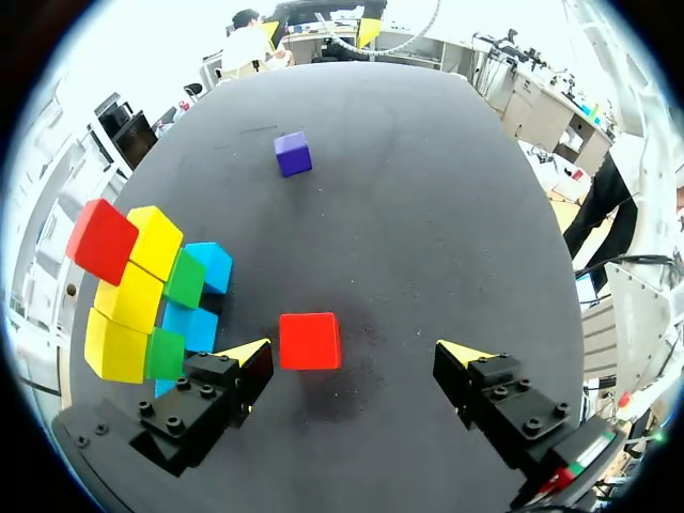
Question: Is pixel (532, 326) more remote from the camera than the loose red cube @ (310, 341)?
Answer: Yes.

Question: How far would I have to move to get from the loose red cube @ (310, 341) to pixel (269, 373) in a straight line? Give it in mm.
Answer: About 29 mm.

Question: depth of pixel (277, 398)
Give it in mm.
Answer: About 125 mm.

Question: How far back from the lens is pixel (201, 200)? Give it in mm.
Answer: About 202 mm.

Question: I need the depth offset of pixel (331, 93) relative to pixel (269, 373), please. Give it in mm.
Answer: About 197 mm.

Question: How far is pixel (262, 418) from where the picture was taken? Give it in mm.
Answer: About 118 mm.

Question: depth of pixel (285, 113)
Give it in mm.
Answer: About 272 mm.

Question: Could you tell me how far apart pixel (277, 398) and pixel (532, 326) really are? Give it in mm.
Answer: About 205 mm.

